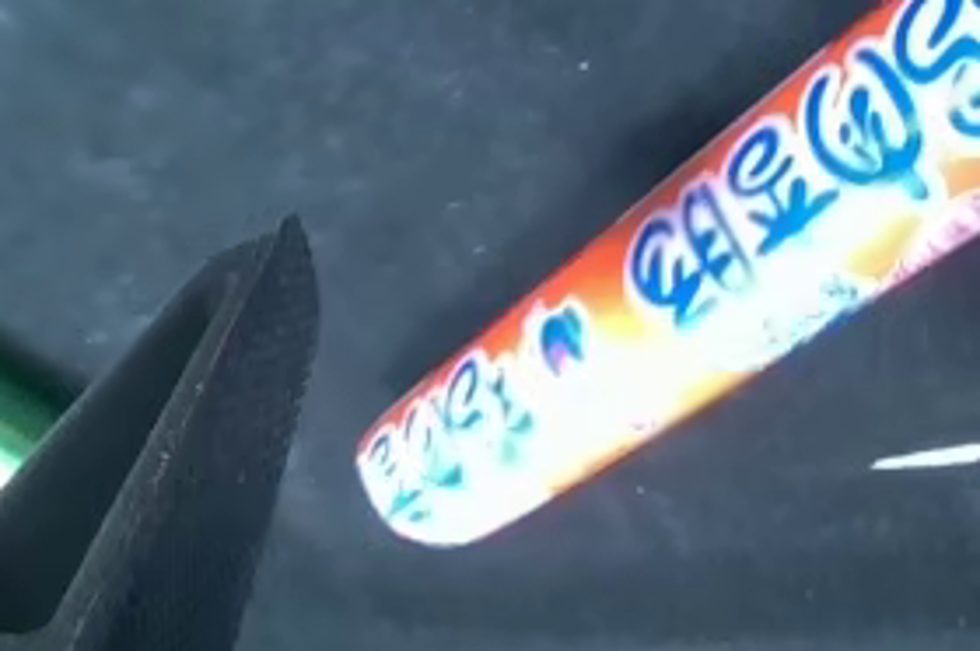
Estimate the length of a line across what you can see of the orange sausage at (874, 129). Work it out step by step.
True size ≈ 2.7 cm
Edge pixels: (819, 53), (956, 243)
Apparent size = sqrt((956 - 819)^2 + (243 - 53)^2) = 234 px
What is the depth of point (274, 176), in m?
0.17
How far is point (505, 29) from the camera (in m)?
0.15
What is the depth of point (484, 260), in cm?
17.9
